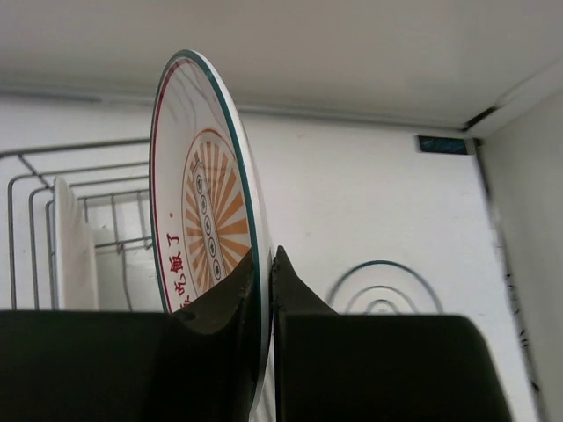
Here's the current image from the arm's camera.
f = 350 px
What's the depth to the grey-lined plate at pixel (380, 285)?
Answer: 49.5 cm
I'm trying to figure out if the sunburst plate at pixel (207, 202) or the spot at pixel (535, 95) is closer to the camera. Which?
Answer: The sunburst plate at pixel (207, 202)
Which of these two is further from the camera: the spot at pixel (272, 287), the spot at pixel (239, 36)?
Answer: The spot at pixel (239, 36)
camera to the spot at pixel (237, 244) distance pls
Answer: 17.6 cm
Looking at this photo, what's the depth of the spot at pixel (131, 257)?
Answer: 42.4 cm
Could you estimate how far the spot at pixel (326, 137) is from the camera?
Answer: 54.7 cm
